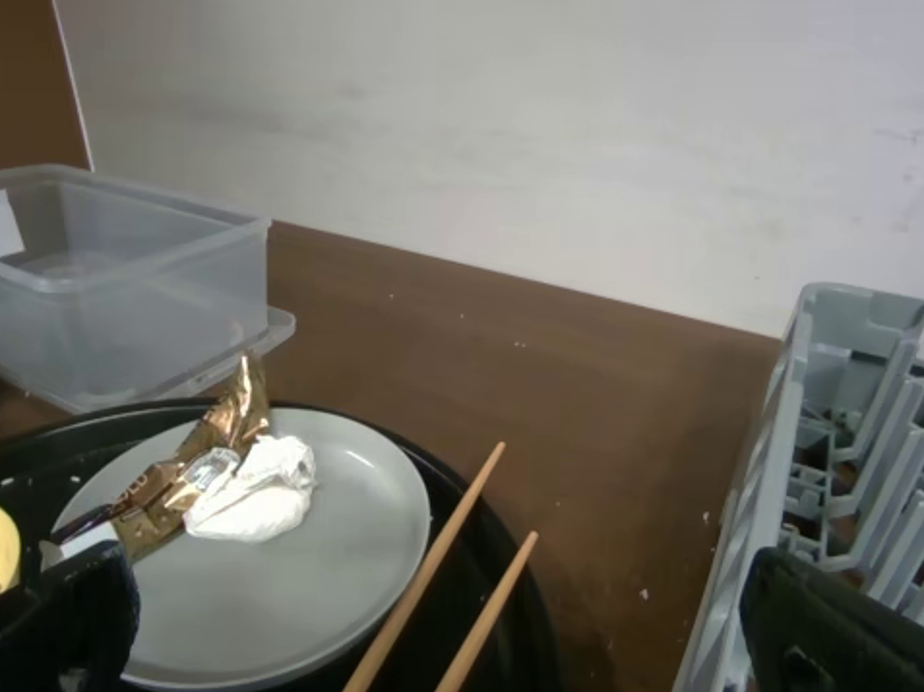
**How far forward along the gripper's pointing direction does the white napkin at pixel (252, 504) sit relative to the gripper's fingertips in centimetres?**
17.8 cm

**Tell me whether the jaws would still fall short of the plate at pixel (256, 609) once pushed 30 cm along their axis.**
no

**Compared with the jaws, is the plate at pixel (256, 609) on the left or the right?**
left

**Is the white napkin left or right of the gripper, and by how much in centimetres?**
left 8.9 cm

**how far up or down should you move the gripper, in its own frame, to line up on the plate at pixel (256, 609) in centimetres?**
down 16.1 cm

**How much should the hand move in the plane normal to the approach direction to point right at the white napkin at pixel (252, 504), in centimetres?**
left 8.9 cm / down 12.9 cm

